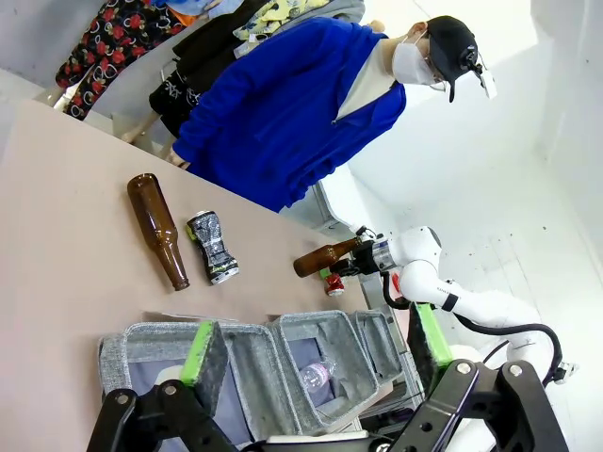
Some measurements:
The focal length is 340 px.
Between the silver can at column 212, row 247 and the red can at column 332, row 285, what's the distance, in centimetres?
About 48 cm
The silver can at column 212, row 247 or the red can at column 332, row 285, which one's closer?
The silver can
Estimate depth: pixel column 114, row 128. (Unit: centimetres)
About 168 cm
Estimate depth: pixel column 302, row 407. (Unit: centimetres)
About 52 cm
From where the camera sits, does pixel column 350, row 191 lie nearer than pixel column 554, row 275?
Yes
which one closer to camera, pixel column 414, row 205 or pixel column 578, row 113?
Pixel column 578, row 113
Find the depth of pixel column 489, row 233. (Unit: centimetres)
About 294 cm
